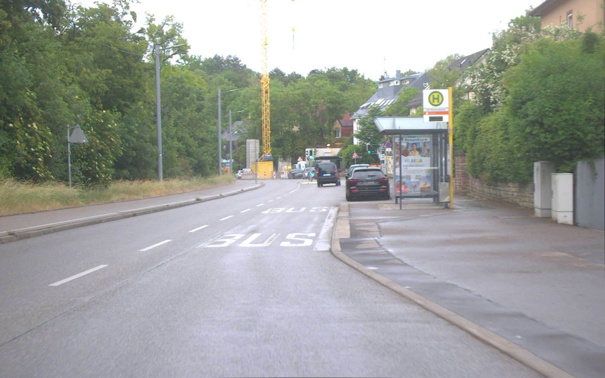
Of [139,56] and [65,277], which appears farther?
[139,56]

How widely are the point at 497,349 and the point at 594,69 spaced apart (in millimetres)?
15993

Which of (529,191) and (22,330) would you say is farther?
(529,191)

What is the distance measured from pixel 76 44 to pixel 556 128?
148ft

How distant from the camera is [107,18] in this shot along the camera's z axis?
69434mm

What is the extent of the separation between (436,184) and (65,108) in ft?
51.9

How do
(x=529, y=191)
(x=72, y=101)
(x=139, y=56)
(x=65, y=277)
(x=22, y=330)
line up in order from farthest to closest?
(x=139, y=56) → (x=72, y=101) → (x=529, y=191) → (x=65, y=277) → (x=22, y=330)

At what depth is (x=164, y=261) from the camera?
16.8 meters

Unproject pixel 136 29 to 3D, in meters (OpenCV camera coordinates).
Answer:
(-10.18, -9.58, 66.95)

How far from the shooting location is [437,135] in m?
36.0

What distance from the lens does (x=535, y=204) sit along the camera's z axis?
28.9 metres

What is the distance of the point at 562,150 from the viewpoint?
23647 millimetres

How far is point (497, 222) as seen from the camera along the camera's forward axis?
23.0 m

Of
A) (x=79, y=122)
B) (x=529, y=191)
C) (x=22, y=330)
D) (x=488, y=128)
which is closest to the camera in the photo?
(x=22, y=330)

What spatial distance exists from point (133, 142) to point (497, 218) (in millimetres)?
41588

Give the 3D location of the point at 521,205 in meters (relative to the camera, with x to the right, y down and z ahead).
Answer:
(6.00, 0.55, 29.34)

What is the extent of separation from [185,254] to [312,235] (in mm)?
4743

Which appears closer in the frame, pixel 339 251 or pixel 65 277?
pixel 65 277

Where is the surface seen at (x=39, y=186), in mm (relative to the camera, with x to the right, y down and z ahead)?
(-8745, 28, 36243)

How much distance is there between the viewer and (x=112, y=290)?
1289 cm

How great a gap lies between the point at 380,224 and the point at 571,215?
4.14 m

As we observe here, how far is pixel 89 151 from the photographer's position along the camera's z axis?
163 feet

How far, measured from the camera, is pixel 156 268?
1588 centimetres
